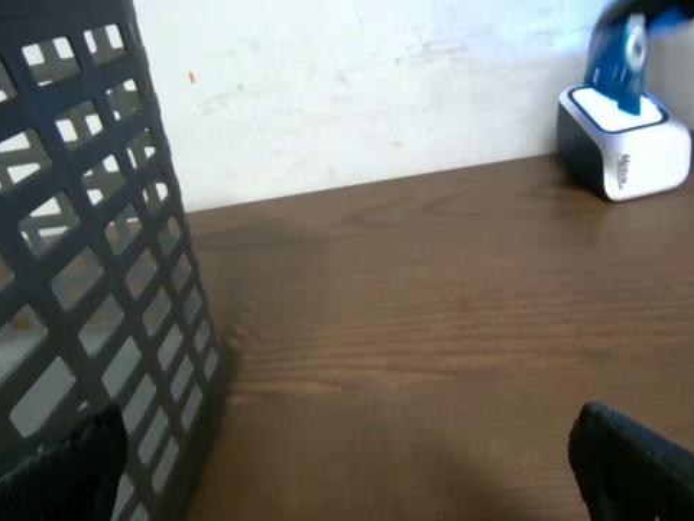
Input: What is the distance between the camera and the surface at x=90, y=177?
Output: 201 millimeters
Input: Q: distance between the surface at x=55, y=484 and the surface at x=90, y=177?
Output: 157 millimeters
Input: is the surface at x=521, y=232 closer than 1000 millimeters to the camera
Return a boolean.
Output: true
Input: Where along the depth axis is the surface at x=570, y=353, counting from the camera?
Output: 308 millimeters
Input: Need to know the nearer one: the surface at x=453, y=64 or the surface at x=55, y=484.
Output: the surface at x=55, y=484
Input: Distance from the surface at x=521, y=232 to the surface at x=272, y=466?
Output: 305 millimeters
